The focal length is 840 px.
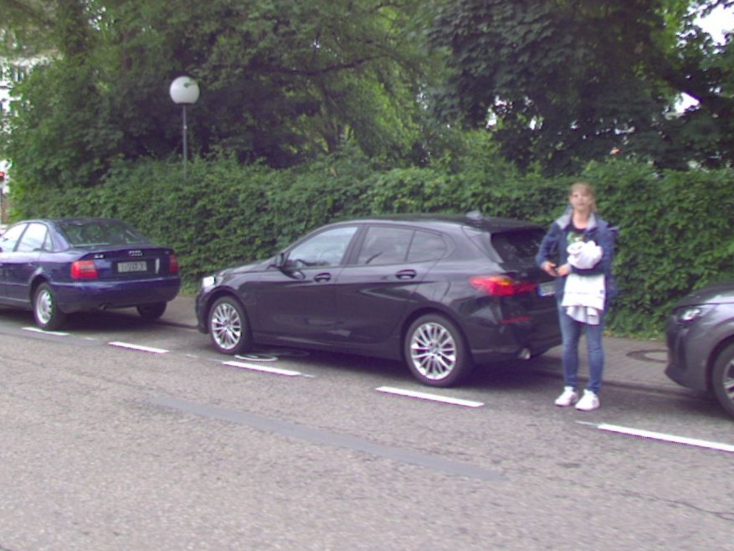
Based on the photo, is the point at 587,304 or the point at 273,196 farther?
the point at 273,196

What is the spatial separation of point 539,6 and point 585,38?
867 mm

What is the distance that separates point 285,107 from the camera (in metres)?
17.4

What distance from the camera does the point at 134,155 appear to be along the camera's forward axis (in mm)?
17310

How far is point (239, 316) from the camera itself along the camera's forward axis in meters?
8.72

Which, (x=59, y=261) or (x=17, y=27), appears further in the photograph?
(x=17, y=27)

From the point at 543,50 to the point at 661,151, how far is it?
1.99m

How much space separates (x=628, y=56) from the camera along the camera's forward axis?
1128 centimetres

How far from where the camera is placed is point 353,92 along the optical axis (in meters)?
19.1

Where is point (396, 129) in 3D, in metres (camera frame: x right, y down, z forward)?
(0.78, -3.81, 22.14)

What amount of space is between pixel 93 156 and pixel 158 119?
1722mm

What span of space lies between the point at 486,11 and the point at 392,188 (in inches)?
108

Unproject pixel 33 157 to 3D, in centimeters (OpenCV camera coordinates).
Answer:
(-709, -244, 1755)

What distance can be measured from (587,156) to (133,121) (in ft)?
33.2

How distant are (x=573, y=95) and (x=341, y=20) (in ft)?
13.6

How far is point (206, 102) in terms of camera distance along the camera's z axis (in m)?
17.9

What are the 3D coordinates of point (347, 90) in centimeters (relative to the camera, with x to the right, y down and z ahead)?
(-44, -415, 1894)

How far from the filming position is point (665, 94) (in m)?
12.1

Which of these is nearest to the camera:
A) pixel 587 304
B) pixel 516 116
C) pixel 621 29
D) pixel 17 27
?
pixel 587 304

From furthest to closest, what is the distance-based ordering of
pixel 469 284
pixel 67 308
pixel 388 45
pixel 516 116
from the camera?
pixel 388 45 > pixel 516 116 > pixel 67 308 > pixel 469 284

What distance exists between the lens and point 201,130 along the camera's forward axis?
59.0 ft

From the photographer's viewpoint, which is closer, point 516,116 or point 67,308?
point 67,308

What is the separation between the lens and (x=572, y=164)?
37.5 ft
